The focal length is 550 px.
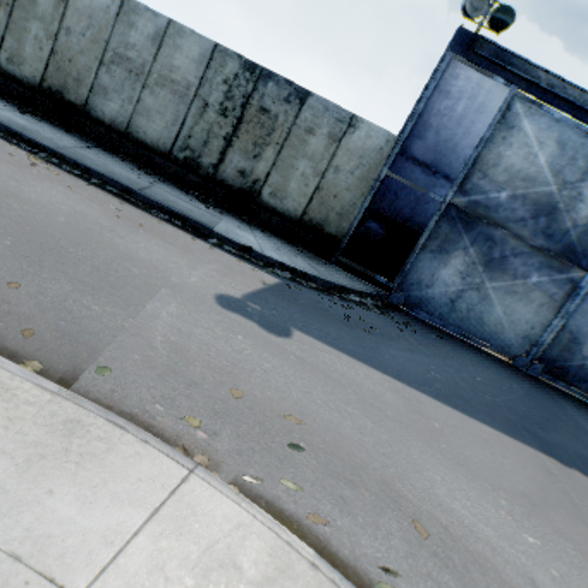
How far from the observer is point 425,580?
14.4 feet

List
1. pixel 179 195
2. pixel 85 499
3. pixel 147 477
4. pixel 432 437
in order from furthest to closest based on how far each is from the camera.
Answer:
pixel 179 195 → pixel 432 437 → pixel 147 477 → pixel 85 499

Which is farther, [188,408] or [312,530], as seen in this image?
[188,408]

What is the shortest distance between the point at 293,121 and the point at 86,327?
31.4 feet

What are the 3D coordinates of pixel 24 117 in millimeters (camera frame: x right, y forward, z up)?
(-6230, 12133, 4057)

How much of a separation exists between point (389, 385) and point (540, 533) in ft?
8.88

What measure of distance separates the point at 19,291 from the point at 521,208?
39.8 feet

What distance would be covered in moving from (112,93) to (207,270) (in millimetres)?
6933

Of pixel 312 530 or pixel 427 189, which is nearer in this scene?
pixel 312 530

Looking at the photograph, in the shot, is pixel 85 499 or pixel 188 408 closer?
pixel 85 499

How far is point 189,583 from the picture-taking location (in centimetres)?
289

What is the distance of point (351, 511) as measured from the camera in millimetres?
4735

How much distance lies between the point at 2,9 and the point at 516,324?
15.0 m

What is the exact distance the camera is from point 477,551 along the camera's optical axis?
523 cm

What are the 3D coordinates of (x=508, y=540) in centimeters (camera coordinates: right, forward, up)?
(210, 574, -248)

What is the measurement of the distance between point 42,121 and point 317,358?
9.57 metres

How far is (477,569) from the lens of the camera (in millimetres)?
4929

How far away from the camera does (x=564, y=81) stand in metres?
13.5

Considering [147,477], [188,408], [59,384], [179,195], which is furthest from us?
[179,195]

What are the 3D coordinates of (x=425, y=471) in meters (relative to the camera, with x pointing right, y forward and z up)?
(1.41, 6.22, -1.97)

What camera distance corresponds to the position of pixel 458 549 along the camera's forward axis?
5079 mm

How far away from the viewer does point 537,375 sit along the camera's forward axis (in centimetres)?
1504

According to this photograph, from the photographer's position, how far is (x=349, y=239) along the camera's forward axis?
46.2 feet
